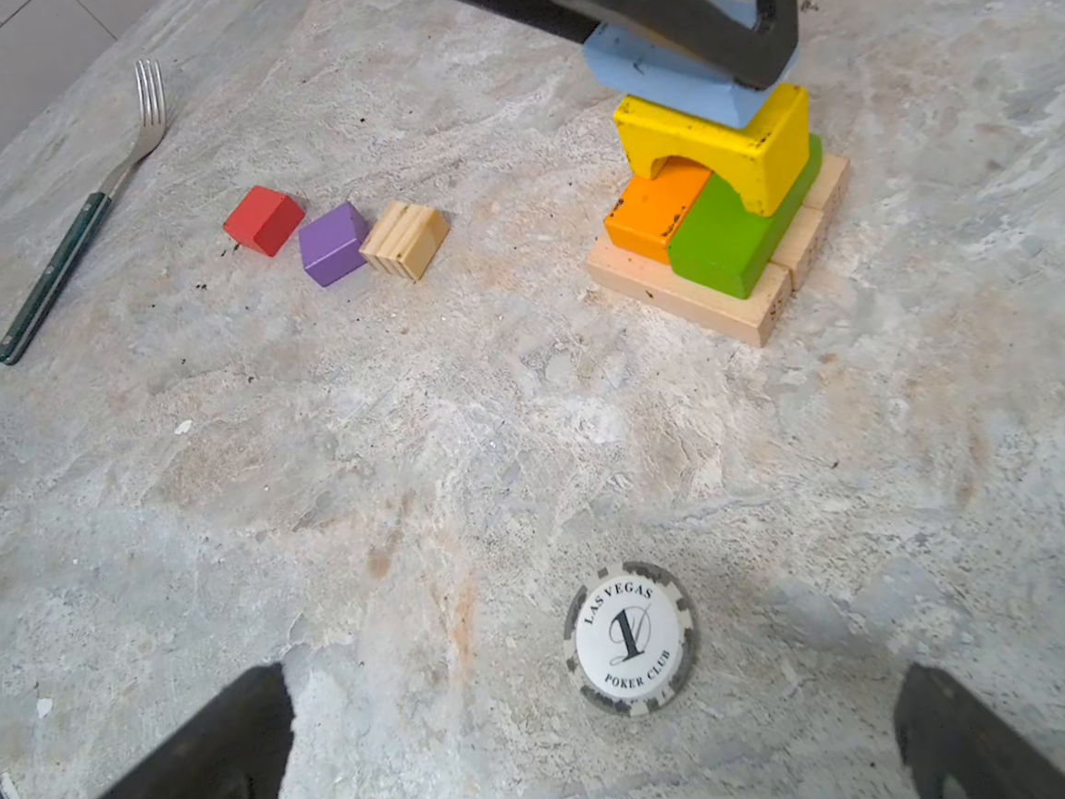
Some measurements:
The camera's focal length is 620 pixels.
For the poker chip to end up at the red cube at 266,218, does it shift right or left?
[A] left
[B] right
[A]

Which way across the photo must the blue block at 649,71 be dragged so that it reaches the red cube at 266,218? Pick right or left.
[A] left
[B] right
[A]

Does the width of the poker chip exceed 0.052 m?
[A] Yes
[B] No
[B]

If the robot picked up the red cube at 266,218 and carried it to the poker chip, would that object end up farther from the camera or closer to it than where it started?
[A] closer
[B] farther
[A]

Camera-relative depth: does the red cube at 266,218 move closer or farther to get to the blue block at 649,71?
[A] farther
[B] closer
[B]

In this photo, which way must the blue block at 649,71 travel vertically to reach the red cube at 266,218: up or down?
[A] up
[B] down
[B]

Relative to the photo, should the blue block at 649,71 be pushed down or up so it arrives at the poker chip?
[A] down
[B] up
[A]

